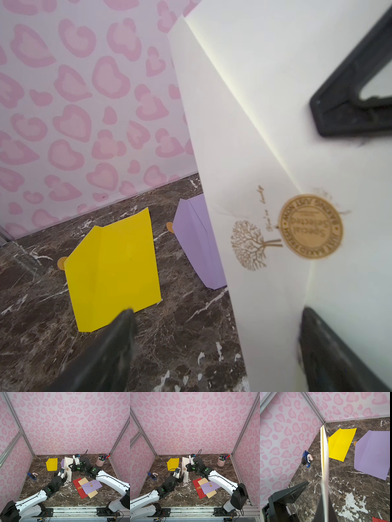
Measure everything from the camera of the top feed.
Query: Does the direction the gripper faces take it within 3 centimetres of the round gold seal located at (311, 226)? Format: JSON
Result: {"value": false}
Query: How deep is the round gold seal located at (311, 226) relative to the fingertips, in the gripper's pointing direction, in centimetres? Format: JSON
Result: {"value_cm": 0.8}
